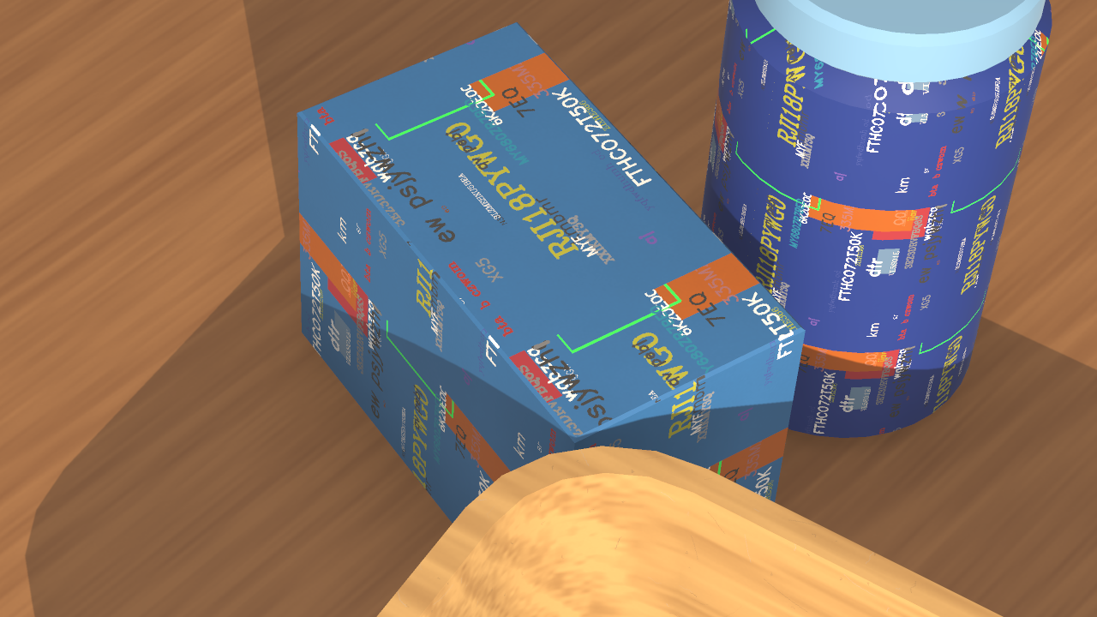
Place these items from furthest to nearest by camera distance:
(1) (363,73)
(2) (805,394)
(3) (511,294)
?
(1) (363,73), (2) (805,394), (3) (511,294)

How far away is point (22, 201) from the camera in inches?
31.03

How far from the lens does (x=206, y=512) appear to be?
0.720 metres

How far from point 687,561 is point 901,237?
0.100 metres

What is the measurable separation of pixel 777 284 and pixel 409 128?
0.098 meters

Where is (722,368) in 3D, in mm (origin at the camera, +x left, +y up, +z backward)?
(-39, -14, -651)

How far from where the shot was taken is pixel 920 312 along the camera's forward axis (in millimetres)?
707

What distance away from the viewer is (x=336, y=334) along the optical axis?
73.8 centimetres

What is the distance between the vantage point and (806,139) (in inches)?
26.24

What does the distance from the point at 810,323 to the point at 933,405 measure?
54mm

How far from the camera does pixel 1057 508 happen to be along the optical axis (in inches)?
28.93

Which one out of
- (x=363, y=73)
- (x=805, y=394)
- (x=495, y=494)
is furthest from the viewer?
(x=363, y=73)

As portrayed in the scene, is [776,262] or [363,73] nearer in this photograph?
[776,262]

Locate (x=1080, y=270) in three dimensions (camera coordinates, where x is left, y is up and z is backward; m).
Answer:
(-0.147, 0.011, -0.791)

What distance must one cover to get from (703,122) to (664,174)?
0.025 meters

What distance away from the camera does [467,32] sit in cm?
84.2

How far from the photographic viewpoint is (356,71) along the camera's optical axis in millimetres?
829

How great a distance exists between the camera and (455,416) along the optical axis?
27.17 inches

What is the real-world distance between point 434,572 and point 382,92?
148 millimetres

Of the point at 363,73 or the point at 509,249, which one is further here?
the point at 363,73

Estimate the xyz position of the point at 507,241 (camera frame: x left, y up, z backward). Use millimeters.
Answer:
(10, 16, -674)

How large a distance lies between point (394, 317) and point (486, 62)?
0.069 metres
